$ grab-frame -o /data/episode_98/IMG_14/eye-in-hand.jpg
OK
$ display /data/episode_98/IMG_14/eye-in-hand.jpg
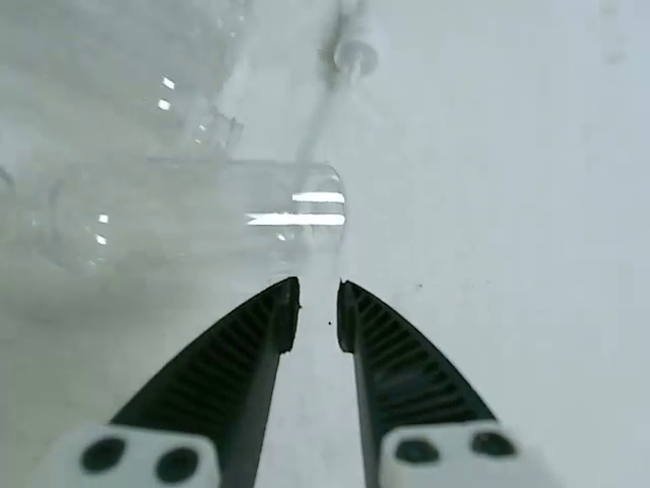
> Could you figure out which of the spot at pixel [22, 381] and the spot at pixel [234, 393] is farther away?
the spot at pixel [22, 381]
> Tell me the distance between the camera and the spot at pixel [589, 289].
~28.5cm
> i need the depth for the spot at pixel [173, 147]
~21.4cm
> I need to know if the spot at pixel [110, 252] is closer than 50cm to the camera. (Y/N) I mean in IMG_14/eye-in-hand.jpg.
Y
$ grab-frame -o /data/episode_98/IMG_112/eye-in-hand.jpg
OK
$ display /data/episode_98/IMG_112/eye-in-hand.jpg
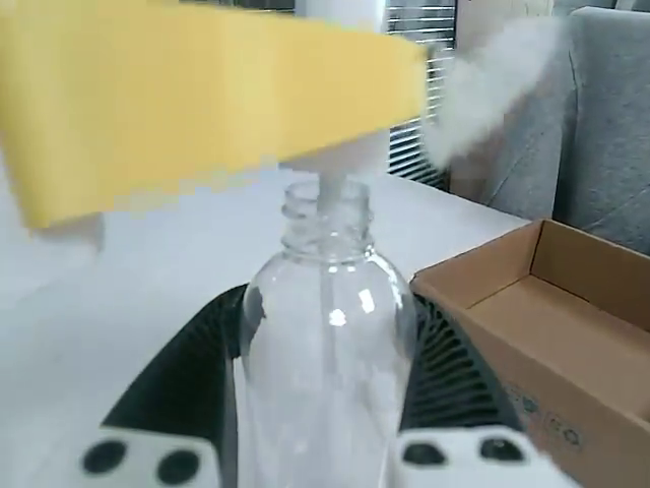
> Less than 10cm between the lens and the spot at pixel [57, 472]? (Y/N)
Y
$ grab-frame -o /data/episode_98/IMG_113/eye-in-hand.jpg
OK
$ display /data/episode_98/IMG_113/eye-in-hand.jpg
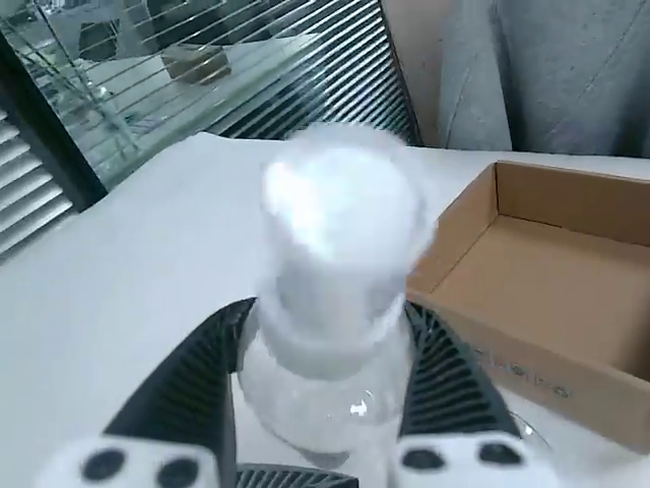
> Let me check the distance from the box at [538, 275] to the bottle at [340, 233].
~30.9cm
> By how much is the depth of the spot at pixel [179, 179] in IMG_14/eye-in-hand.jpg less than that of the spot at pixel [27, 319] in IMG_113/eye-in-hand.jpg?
25.5cm
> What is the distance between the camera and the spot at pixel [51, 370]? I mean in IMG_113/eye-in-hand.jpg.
~39.4cm
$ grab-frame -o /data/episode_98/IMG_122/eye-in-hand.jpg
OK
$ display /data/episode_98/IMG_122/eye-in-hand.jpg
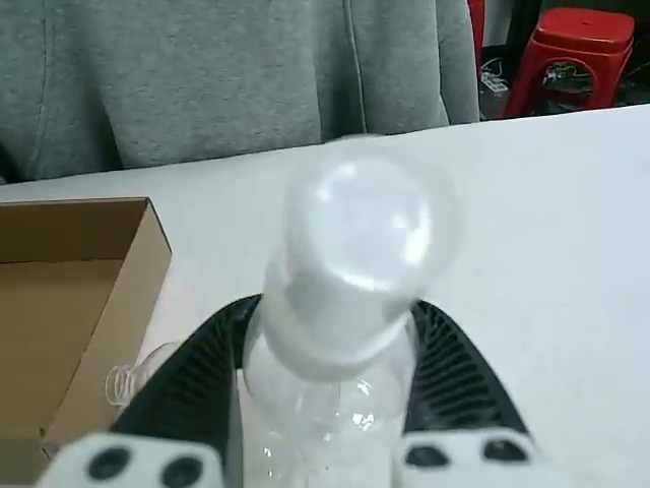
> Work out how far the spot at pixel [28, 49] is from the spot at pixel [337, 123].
~26.6cm
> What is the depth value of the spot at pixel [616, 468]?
~21.9cm
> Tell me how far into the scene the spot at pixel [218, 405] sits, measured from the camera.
~9.2cm
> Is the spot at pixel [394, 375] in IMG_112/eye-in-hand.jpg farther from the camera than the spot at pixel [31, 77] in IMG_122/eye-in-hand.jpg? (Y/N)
N
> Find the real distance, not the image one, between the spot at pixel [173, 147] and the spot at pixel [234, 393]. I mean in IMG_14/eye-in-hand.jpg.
~15.3cm
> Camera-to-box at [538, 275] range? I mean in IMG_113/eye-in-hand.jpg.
~35.5cm
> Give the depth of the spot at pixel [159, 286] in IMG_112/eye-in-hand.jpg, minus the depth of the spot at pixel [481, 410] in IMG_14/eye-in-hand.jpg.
27.9cm
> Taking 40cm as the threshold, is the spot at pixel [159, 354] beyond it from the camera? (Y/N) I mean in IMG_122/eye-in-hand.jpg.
N
